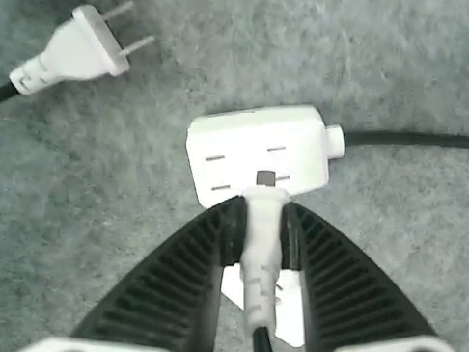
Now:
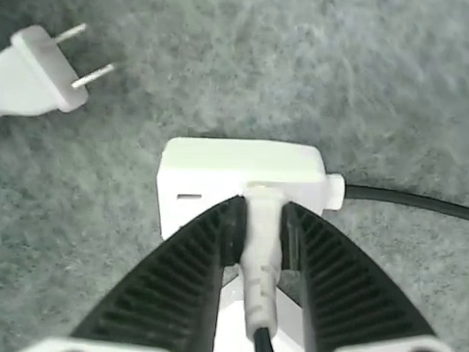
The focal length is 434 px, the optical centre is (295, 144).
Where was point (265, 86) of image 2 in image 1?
[277, 56]
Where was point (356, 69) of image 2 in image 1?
[352, 40]
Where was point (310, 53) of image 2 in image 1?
[313, 26]
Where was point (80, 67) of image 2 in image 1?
[123, 40]
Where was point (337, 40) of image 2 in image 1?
[336, 16]
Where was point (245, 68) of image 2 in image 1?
[260, 41]
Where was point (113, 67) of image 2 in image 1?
[153, 37]
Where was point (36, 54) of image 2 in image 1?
[92, 26]
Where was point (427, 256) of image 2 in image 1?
[417, 207]
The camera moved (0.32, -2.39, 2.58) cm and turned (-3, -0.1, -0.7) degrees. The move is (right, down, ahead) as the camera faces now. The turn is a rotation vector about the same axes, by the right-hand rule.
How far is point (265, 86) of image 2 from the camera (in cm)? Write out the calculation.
Match in image 1: (277, 56)
Lens distortion: small
Corrected for the turn = (277, 56) rotated by (3, 0.1, 0.7) degrees = (279, 32)
Shift in y = 32 - 86 = -54 px
Pixels from centre = 32 - 144 = -112 px
Depth = (focal length * move down - pixels from centre * move ahead) / shift = (434 * (-2.39) - (-112) * 2.58) / (-54) = (-1037.26 - (-288.96)) / (-54) = -748.3 / (-54) = 13.9 cm
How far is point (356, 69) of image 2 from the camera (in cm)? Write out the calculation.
Match in image 1: (352, 40)
Lens distortion: small
Corrected for the turn = (352, 40) rotated by (3, 0.1, 0.7) degrees = (355, 16)
Shift in y = 16 - 69 = -53 px
Pixels from centre = 16 - 144 = -128 px
Depth = (focal length * move down - pixels from centre * move ahead) / shift = (434 * (-2.39) - (-128) * 2.58) / (-53) = (-1037.26 - (-330.24)) / (-53) = -707.02 / (-53) = 13.3 cm
